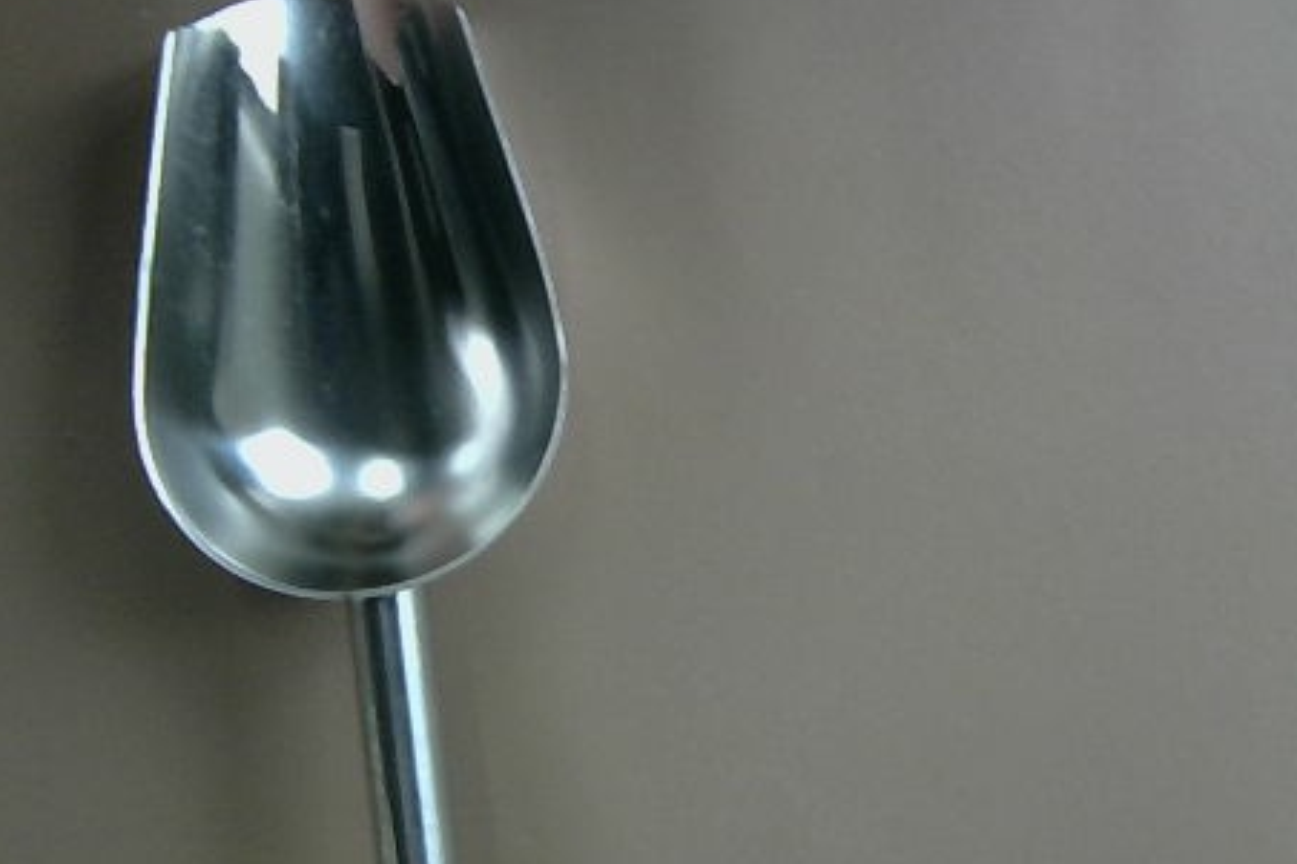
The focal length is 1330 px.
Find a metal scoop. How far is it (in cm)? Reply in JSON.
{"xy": [348, 340], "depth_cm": 31.1}
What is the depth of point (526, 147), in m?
0.34
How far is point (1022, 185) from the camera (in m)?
0.35
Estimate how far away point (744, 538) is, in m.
0.35
